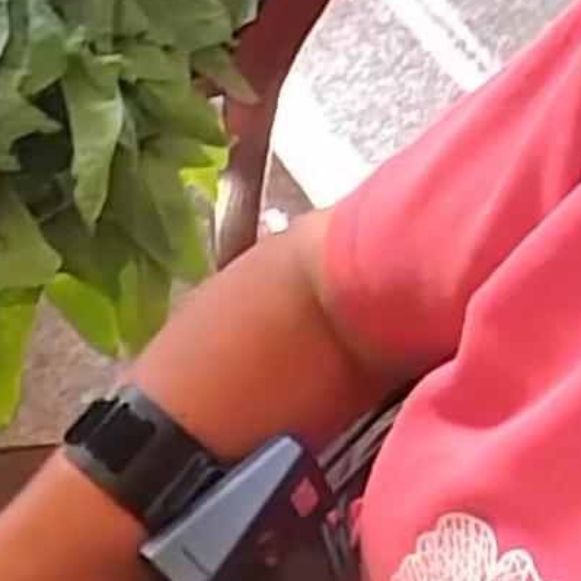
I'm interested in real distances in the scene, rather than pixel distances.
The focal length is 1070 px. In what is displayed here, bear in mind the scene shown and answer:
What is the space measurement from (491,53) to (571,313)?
90.1 centimetres

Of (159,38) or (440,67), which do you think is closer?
(159,38)

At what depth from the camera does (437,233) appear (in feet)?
1.098

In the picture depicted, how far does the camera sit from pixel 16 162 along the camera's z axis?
0.499 m

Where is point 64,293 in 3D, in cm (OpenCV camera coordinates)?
(-12.7, 0.2, 59.2)

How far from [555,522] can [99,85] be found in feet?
1.013

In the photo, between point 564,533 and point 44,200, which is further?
point 44,200

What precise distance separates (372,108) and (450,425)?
807mm

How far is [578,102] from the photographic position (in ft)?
0.918

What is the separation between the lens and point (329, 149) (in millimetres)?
1078

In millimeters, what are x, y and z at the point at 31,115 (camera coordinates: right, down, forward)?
(-122, -83, 496)

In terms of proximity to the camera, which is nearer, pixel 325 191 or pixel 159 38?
pixel 159 38

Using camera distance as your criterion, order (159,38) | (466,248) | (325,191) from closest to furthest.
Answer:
(466,248) < (159,38) < (325,191)

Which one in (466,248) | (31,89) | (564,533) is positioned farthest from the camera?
(31,89)

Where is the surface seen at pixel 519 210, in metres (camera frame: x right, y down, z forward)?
(0.062, -0.022, 0.303)

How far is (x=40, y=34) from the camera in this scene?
19.16 inches

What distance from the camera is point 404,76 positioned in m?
1.107

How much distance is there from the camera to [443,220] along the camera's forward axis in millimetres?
333

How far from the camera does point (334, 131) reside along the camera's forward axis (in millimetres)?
1079

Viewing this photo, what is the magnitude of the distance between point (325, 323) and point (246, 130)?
1.018 ft

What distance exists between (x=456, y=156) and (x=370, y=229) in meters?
0.047

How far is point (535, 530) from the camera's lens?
288 mm

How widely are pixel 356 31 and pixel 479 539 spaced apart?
2.891 feet
